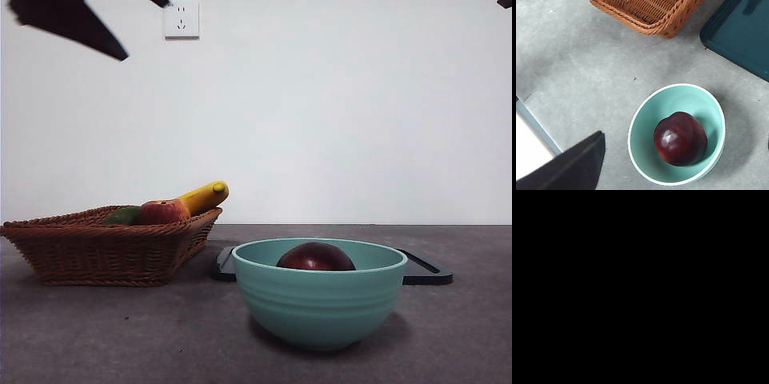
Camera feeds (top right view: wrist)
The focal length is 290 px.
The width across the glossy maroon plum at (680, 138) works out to 6.0 cm.
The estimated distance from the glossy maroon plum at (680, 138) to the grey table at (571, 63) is 31.0 cm.
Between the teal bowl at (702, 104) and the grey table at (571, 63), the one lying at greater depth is the grey table.
